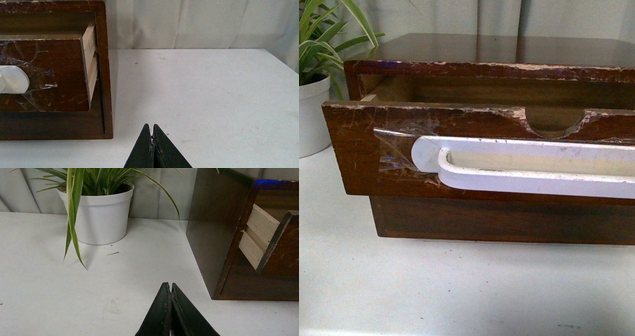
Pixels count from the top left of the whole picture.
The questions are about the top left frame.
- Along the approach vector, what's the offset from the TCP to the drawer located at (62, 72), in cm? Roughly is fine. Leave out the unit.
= 10
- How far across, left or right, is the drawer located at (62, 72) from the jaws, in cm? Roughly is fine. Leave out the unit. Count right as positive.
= -7
